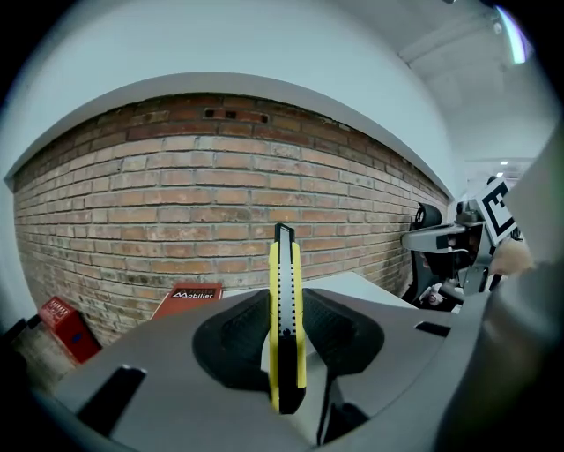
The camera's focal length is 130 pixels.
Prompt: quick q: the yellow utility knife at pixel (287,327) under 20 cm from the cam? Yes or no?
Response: yes

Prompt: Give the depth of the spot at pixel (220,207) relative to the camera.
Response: Its depth is about 39.7 cm.

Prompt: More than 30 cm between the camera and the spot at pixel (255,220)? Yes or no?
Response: yes

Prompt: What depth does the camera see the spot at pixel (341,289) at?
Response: Depth: 46.4 cm.

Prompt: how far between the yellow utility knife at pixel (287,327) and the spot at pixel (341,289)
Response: Looks like 46.4 cm.

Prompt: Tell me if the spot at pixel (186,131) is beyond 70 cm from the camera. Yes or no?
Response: no

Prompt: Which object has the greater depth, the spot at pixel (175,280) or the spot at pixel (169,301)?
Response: The spot at pixel (175,280) is more distant.

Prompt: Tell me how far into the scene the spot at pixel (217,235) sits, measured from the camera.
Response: 40.3 cm, roughly.

